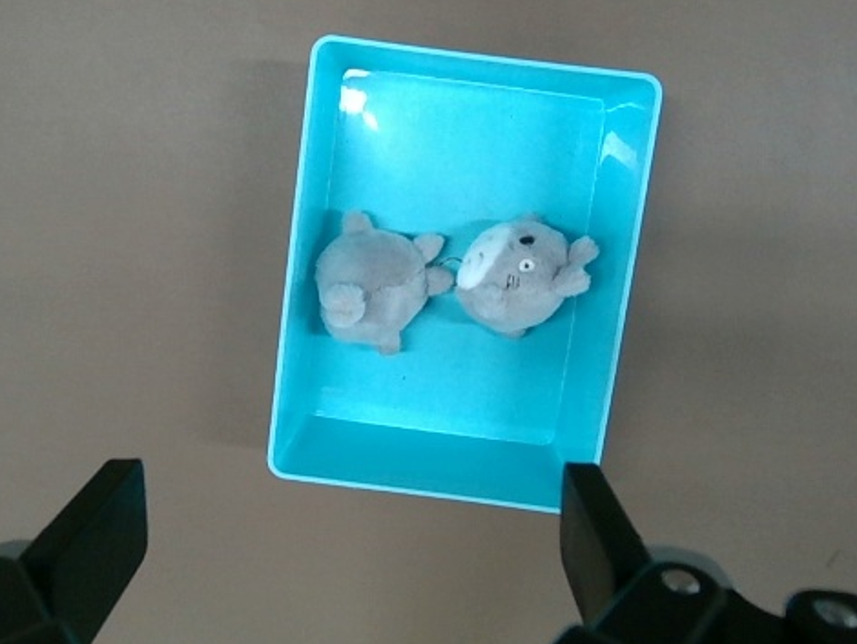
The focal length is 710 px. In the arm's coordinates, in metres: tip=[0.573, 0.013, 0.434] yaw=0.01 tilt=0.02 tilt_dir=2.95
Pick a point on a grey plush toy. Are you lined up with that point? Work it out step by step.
Grey plush toy: pixel (374, 274)
Where the gripper would land: (396, 275)
Error right in the image ~ -0.016 m
Error up in the image ~ 0.002 m
Image right, in the arm's axes = (cos(yaw), sin(yaw)) = (cos(0.01), sin(0.01)) = (1.000, 0.010)
Image up, in the arm's axes = (-sin(yaw), cos(yaw)) = (-0.010, 1.000)
Move = error right * image right + error up * image up = -0.016 * (1.000, 0.010) + 0.002 * (-0.010, 1.000) = (-0.016, 0.002) m
Target = tip + move = (0.573, 0.013) + (-0.016, 0.002) = (0.557, 0.015) m
Distance to move = sqrt((-0.016)**2 + 0.002**2) = 0.016 m
Lined up (within 0.02 m)? 0.016 < 0.02, so yes
